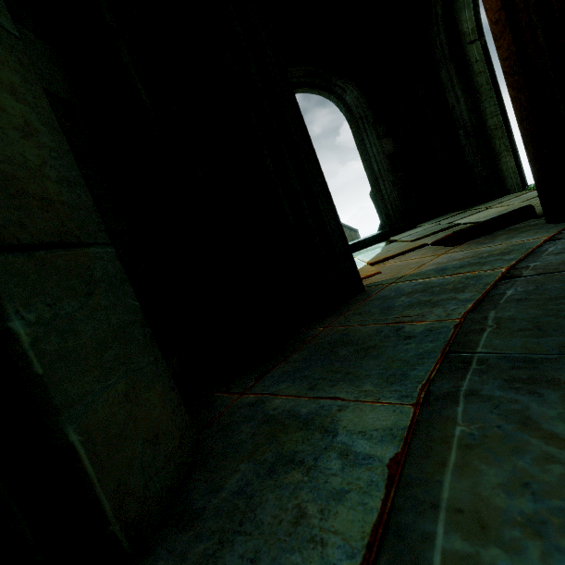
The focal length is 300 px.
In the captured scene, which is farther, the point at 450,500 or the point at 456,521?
the point at 450,500

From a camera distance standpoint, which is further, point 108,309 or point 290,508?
point 108,309

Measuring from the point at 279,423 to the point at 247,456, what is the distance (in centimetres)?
18

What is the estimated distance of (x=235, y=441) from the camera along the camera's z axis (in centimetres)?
119

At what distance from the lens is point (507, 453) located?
703 millimetres

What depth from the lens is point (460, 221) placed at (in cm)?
506

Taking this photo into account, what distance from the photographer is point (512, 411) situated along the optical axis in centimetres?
81

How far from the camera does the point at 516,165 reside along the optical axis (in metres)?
6.13

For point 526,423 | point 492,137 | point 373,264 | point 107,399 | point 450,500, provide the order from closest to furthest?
point 450,500 → point 526,423 → point 107,399 → point 373,264 → point 492,137

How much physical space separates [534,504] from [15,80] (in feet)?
6.03

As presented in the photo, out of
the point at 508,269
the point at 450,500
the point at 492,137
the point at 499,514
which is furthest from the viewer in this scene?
the point at 492,137

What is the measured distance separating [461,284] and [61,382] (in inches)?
85.2

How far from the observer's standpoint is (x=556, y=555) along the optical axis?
1.63ft

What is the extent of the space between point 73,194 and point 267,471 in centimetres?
117

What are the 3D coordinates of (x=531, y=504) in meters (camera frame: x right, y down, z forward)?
(0.49, 0.44, 0.58)

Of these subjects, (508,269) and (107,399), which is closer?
(107,399)

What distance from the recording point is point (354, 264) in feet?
9.04

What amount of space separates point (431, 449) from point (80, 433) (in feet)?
3.08

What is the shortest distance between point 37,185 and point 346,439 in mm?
1279

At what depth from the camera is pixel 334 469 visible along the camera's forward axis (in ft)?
2.81

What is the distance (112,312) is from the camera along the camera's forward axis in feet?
3.44

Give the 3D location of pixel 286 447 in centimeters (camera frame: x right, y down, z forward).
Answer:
(1, 58, 103)

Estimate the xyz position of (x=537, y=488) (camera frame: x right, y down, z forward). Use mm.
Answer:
(523, 422, 605)
